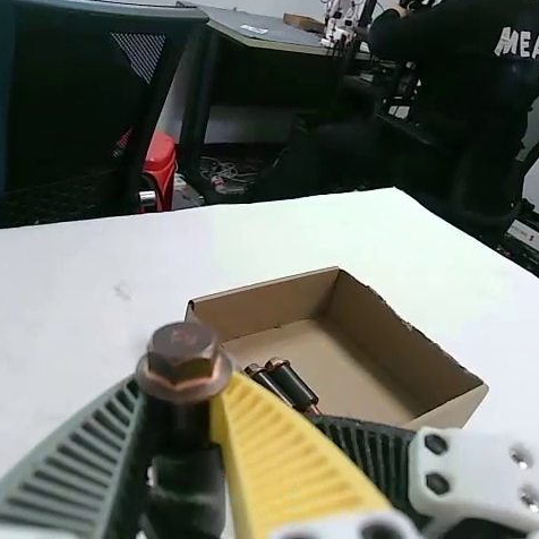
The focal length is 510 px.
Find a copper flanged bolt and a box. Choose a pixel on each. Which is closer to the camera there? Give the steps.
Copper flanged bolt: at (184, 368), depth ≈ 11.2 cm
Box: at (373, 368), depth ≈ 40.4 cm
Depths: 11.2 < 40.4
Closer: copper flanged bolt
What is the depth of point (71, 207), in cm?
74.5
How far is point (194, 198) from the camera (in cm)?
187.5
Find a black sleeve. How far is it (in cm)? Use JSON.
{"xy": [412, 37], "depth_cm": 141.6}
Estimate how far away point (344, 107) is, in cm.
192.5
